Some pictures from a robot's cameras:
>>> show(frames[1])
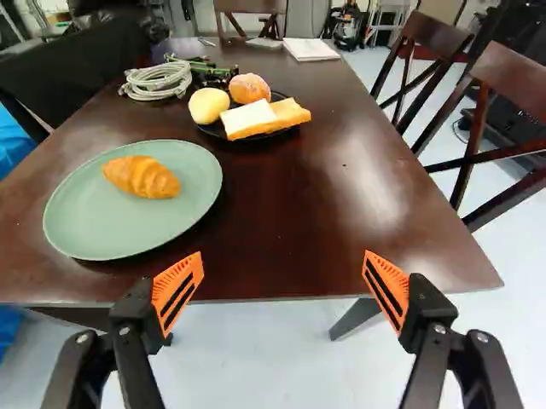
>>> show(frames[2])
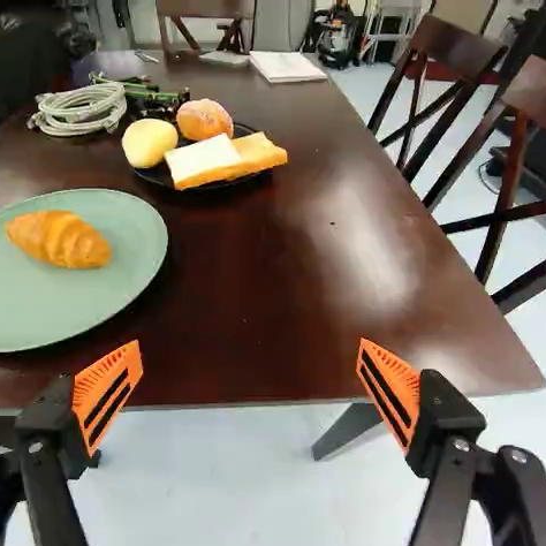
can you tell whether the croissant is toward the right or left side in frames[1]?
left

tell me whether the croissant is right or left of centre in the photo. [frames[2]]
left

